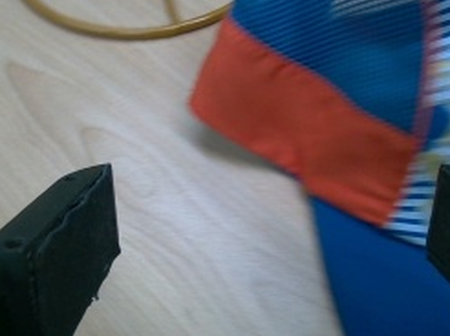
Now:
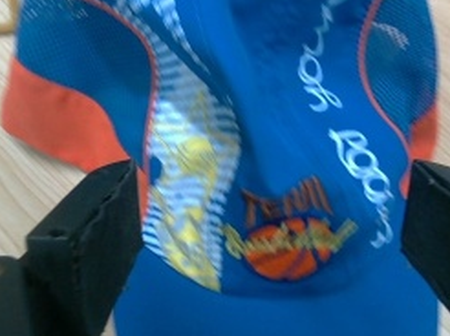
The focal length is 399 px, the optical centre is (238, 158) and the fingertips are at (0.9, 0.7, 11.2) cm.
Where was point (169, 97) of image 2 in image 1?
out of view
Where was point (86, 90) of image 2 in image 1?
[309, 59]
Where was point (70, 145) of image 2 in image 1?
[269, 133]
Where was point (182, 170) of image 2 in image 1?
out of view
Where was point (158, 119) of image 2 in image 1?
[445, 59]
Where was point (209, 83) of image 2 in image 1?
out of view
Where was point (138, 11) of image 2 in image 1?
out of view
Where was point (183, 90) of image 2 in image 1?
out of view
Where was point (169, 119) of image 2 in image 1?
out of view
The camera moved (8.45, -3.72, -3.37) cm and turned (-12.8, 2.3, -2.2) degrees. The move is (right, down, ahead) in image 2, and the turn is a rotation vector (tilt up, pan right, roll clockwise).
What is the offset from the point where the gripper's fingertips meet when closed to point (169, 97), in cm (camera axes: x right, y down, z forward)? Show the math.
In image 1: out of view, so can't triangulate
Depth ≈ 13.7 cm
Right of the camera = (x - centre x) * depth / focal length = (169 - 238) * 13.7 / 399 = -2.4 cm
Down from the camera = (y - centre y) * depth / focal length = (97 - 158) * 13.7 / 399 = -2.1 cm
From the fingertips = (right, down, depth) - fingertips = (-2.4, -2.1, 13.7) - (0.9, 0.7, 11.2) = (-3.3, -2.8, 2.5) cm
Between the fingers? no
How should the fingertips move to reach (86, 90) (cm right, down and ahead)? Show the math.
In image 1: (309, 59)
Lens distortion: small
Corrected for the turn = (309, 59) rotated by (12.8, -2.3, 2.2) degrees = (304, -39)
Disparity in x = 304 - 86 = 218 px
Pixels from centre = 304 - 238 = 66 px
Depth = (focal length * move right - pixels from centre * move ahead) / disparity = (399 * 8.45 - 66 * (-3.37)) / 218 = (3371.55 - (-222.42)) / 218 = 3593.97 / 218 = 16.5 cm
Right of the camera = (x - centre x) * depth / focal length = (86 - 238) * 16.5 / 399 = -6.3 cm
Down from the camera = (y - centre y) * depth / focal length = (90 - 158) * 16.5 / 399 = -2.8 cm
From the fingertips = (right, down, depth) - fingertips = (-6.3, -2.8, 16.5) - (0.9, 0.7, 11.2) = (-7.2, -3.5, 5.3) cm
Between the fingers? no
